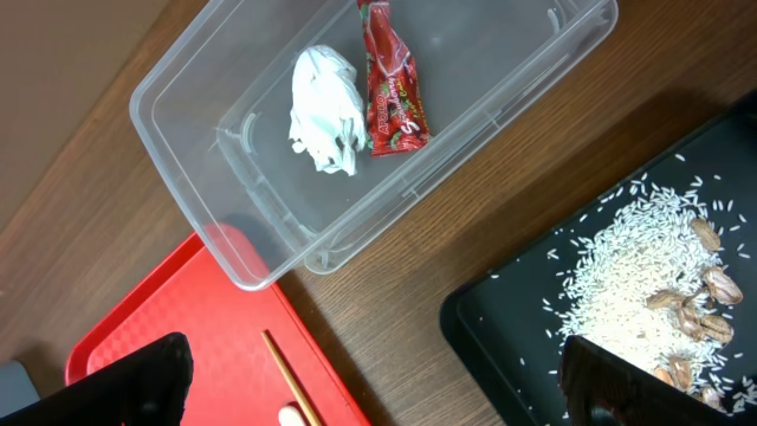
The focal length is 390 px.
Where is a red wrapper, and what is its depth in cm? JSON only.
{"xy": [398, 126], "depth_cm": 31.1}
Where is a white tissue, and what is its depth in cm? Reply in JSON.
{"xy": [327, 108], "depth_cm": 31.9}
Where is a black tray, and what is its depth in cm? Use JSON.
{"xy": [495, 318], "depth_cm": 30.5}
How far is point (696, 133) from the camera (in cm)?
26.0
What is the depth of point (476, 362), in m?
0.304
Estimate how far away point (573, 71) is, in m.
0.291
